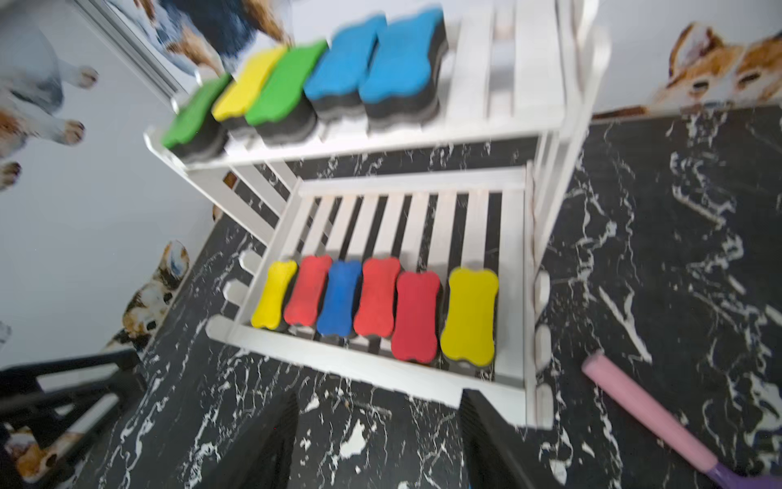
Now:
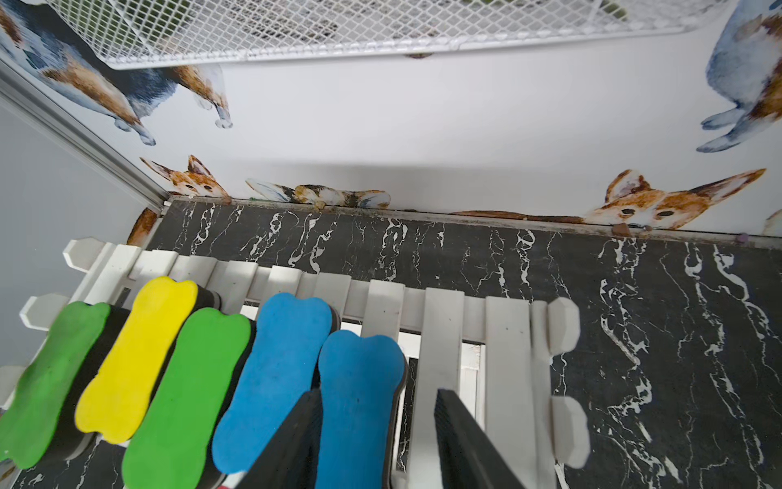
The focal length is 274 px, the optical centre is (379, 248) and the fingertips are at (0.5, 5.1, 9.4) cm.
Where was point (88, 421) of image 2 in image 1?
[223, 112]
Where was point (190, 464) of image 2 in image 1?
[290, 98]
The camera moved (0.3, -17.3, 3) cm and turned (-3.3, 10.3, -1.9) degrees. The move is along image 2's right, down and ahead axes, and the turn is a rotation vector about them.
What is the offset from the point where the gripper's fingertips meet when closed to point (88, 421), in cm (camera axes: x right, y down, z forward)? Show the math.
Match in image 1: (223, 112)
Lens distortion: small
With the camera's turn undone = (223, 112) rotated by (3.3, -10.3, 1.9) degrees = (148, 64)
Disparity in y = 64 − 421 = -357 px
Pixels from centre = 64 − 248 = -184 px
Depth = (focal length × move down − pixels from centre × move ahead) ÷ disparity = (274 × (-17.3) − (-184) × 3) ÷ (-357) = (-4740.2 − (-552)) ÷ (-357) = -4188.2 ÷ (-357) = 11.7 cm
Right of the camera ≈ -12.4 cm
Down from the camera ≈ 6.9 cm
From the fingertips = (right, down, depth) − fingertips = (-12.4, 6.9, 11.7) − (0.5, 5.1, 9.4) = (-12.9, 1.8, 2.3) cm
Between the fingers? no
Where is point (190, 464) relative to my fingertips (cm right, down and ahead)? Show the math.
Match in image 1: (290, 98)
Lens distortion: small
With the camera's turn undone = (290, 98) rotated by (3.3, -10.3, 1.9) degrees = (233, 59)
Disparity in y = 59 − 464 = -405 px
Pixels from centre = 59 − 248 = -189 px
Depth = (focal length × move down − pixels from centre × move ahead) ÷ disparity = (274 × (-17.3) − (-189) × 3) ÷ (-405) = (-4740.2 − (-567)) ÷ (-405) = -4173.2 ÷ (-405) = 10.3 cm
Right of the camera ≈ -7.1 cm
Down from the camera ≈ 7.6 cm
From the fingertips = (right, down, depth) − fingertips = (-7.1, 7.6, 10.3) − (0.5, 5.1, 9.4) = (-7.6, 2.5, 0.9) cm
Between the fingers? no
